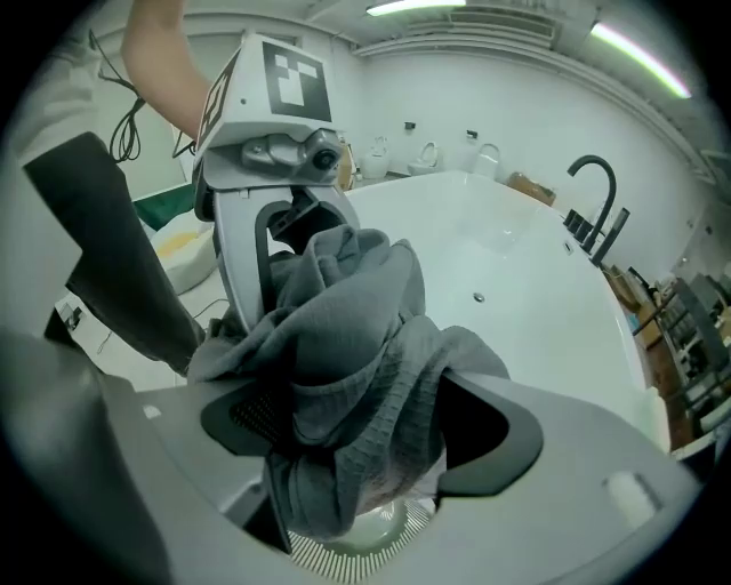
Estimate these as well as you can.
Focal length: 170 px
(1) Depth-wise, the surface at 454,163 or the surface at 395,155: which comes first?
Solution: The surface at 454,163.
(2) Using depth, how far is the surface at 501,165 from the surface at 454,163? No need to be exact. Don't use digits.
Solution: Seventy-seven centimetres.
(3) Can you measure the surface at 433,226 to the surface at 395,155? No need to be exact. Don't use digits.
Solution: Two hundred ninety-seven centimetres.
